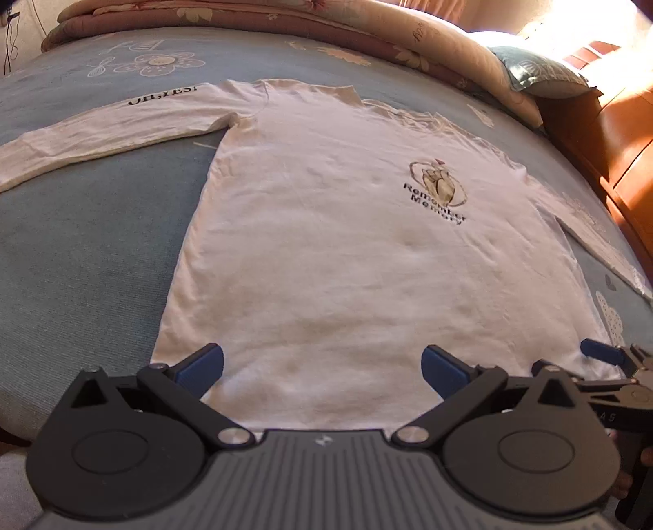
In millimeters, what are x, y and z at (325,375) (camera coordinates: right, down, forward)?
(1, 56, 163)

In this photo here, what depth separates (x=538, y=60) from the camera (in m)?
0.692

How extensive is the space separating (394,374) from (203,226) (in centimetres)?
15.9

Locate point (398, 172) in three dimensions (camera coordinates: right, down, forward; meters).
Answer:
(0.081, -0.110, 0.307)

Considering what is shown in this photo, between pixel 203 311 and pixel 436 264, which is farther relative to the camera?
pixel 436 264

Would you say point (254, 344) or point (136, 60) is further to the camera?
point (136, 60)

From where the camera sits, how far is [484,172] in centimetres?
38.6

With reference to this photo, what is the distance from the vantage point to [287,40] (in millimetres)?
655

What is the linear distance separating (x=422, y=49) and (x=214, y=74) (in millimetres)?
728

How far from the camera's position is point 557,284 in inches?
11.01

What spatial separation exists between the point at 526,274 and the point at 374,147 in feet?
0.728

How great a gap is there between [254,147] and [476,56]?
0.957m

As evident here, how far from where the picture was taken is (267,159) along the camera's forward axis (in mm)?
259

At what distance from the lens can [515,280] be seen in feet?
0.835

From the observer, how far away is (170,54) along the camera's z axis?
1.414 feet

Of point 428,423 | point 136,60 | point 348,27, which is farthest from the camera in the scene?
point 348,27

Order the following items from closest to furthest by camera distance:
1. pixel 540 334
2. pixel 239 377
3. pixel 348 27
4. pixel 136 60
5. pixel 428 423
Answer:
pixel 428 423 → pixel 239 377 → pixel 540 334 → pixel 136 60 → pixel 348 27

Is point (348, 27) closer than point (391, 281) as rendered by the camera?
No

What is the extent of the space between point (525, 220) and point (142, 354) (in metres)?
0.435

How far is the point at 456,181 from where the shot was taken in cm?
34.0

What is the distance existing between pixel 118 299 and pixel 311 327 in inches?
4.75

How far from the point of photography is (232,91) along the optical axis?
330 mm

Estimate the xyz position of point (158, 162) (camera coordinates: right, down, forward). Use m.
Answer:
(-0.144, -0.099, 0.225)
